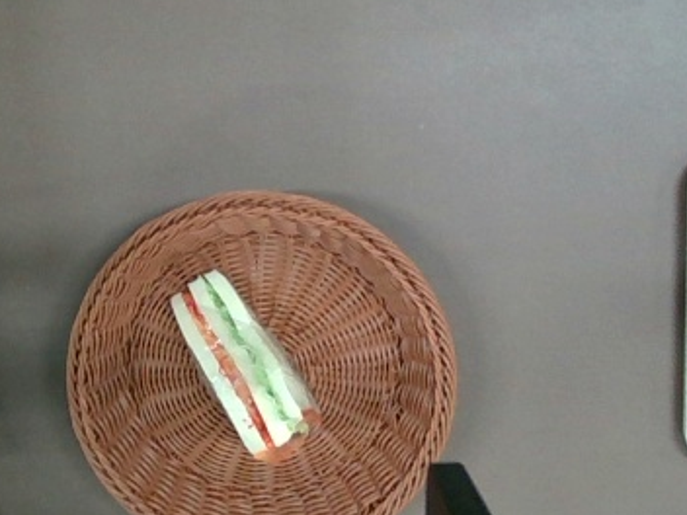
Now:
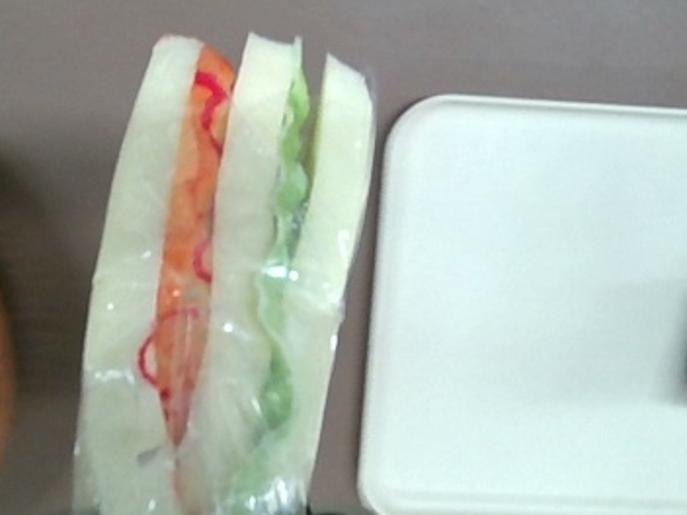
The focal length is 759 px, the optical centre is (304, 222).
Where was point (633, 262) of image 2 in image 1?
out of view
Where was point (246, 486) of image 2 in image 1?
out of view
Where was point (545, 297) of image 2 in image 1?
out of view
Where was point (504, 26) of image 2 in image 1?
out of view
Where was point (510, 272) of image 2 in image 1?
out of view
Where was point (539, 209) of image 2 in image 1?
out of view
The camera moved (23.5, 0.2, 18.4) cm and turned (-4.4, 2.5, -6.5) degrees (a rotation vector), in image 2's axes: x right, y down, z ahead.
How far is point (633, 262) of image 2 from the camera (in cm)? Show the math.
In image 1: out of view, so can't triangulate
Estimated depth ≈ 44.0 cm
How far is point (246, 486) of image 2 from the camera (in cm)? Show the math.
In image 1: out of view, so can't triangulate
Estimated depth ≈ 11.5 cm
